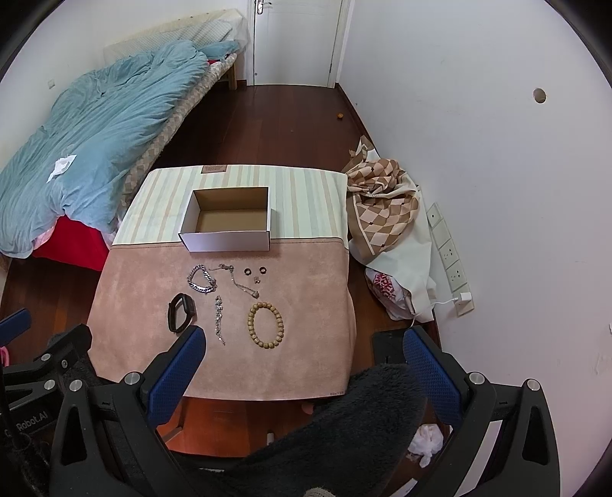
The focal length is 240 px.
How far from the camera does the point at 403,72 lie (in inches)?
33.16

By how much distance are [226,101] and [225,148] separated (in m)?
0.855

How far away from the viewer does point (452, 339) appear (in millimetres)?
703

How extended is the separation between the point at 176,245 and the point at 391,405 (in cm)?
51.9

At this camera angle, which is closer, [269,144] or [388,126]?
[388,126]

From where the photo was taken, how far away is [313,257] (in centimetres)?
49.2

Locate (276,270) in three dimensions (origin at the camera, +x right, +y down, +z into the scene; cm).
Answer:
(-5.5, 2.2, 46.8)

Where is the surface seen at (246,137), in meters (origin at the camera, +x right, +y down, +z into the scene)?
(-0.396, -0.831, 1.422)

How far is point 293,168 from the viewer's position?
0.626 m

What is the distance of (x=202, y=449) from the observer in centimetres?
56.9

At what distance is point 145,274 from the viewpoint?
43.0 centimetres

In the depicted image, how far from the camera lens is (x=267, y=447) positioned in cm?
29.1

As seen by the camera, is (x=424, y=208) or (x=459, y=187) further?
(x=424, y=208)

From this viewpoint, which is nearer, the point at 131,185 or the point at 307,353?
the point at 307,353

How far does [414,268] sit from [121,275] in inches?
35.17

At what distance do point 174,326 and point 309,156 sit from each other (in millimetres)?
1270

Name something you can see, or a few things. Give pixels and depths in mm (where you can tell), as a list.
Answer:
- slim silver bracelet [219,319]
- black band [181,312]
- wooden bead bracelet [266,320]
- silver chain bracelet [201,280]
- open white cardboard box [227,221]: 514 mm
- thin necklace [255,294]

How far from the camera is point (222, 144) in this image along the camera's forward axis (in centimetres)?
136.8
